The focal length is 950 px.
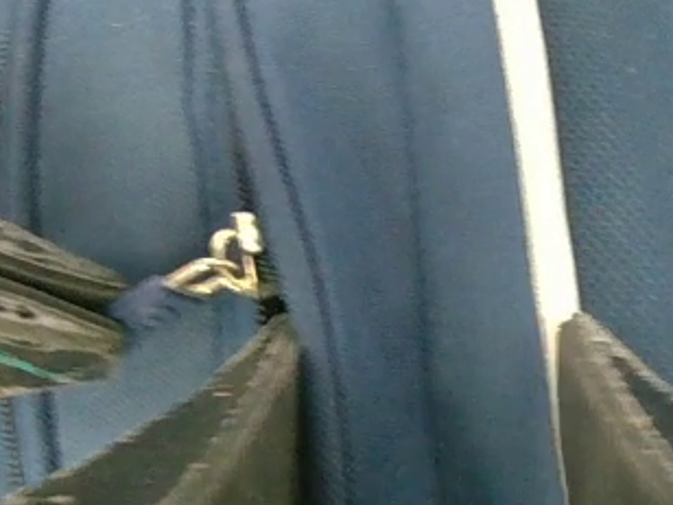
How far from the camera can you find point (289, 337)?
13.1cm

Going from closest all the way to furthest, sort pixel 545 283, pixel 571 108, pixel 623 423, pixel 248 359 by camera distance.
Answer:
pixel 623 423
pixel 248 359
pixel 545 283
pixel 571 108

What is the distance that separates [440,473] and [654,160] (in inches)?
3.22

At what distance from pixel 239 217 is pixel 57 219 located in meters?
0.033

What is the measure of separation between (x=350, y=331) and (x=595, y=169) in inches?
2.80

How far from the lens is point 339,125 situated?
0.526ft

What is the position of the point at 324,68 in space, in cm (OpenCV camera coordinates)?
(-0.2, -3.2, 16.3)

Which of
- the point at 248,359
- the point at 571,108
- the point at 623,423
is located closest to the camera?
the point at 623,423

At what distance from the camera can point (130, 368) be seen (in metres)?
0.174

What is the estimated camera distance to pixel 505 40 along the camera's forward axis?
0.561ft

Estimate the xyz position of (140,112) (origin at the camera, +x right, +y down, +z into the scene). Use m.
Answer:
(-0.034, -0.025, 0.174)

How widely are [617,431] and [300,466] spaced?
4.3cm

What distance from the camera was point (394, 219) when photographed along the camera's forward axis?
16.2 centimetres

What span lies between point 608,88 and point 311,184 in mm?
77

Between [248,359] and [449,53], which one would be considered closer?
[248,359]

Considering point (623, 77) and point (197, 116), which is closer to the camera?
point (197, 116)

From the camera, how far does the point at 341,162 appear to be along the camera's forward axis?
0.158 m

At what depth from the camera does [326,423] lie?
0.439ft

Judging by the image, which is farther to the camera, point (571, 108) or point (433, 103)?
point (571, 108)

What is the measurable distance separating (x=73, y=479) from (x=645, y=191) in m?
0.136

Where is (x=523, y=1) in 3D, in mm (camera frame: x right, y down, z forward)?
(35, -47, 173)

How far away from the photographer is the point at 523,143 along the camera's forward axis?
16.7 centimetres

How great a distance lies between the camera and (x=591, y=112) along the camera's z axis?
0.623 feet
